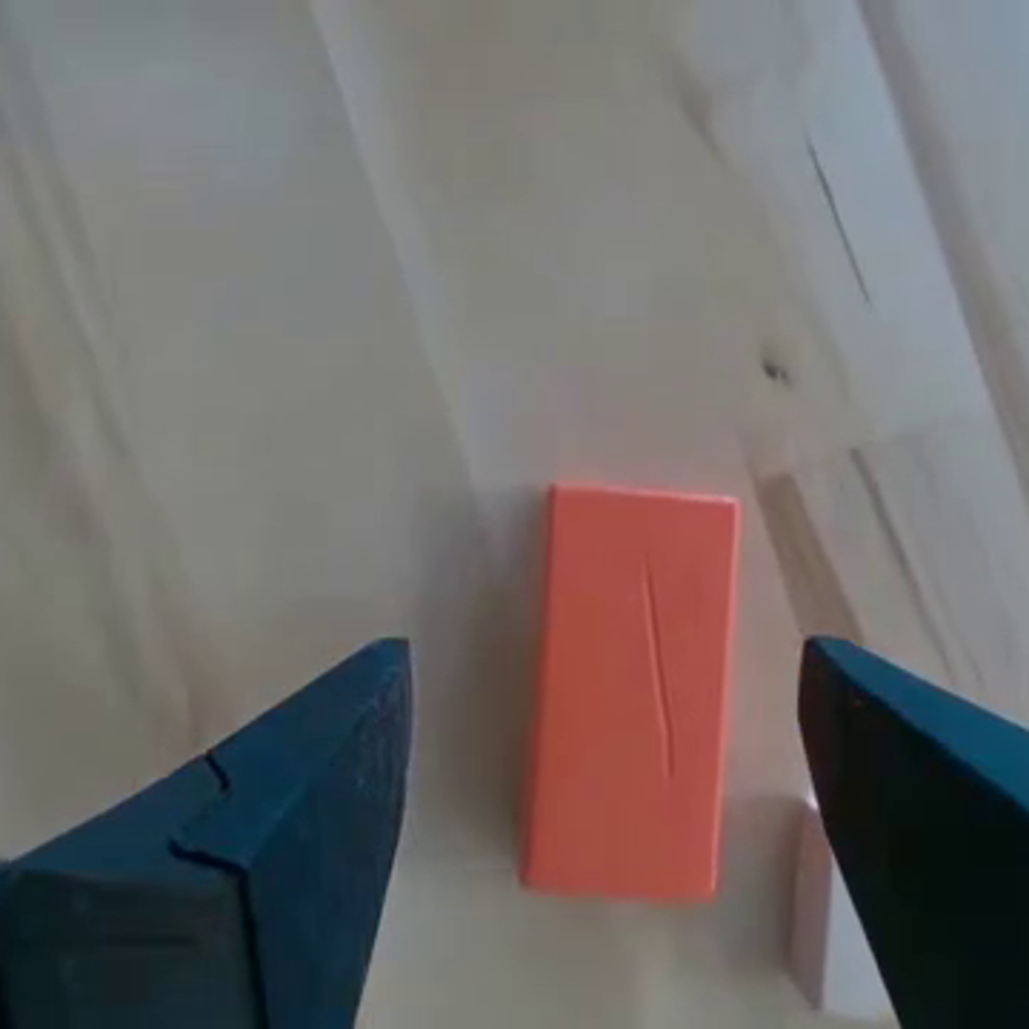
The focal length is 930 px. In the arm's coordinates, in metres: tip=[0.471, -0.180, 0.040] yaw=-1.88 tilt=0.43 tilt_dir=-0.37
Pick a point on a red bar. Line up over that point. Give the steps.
Red bar: pixel (638, 687)
Where the gripper would land: (597, 655)
Gap right in the image ~ 0.006 m
Gap up in the image ~ -0.005 m
Image right, in the arm's axes = (cos(yaw), sin(yaw)) = (cos(-1.88), sin(-1.88)) = (-0.304, -0.953)
Image up, in the arm's axes = (-sin(yaw), cos(yaw)) = (0.953, -0.304)
Move = gap right * image right + gap up * image up = 0.006 * (-0.304, -0.953) + (-0.005) * (0.953, -0.304) = (-0.007, -0.004) m
New position = tip + move = (0.471, -0.180) + (-0.007, -0.004) = (0.464, -0.184) m
Length of the move = sqrt((-0.007)**2 + (-0.004)**2) = 0.008 m
Lined up before the move (within 0.02 m)? 0.008 < 0.02, so yes
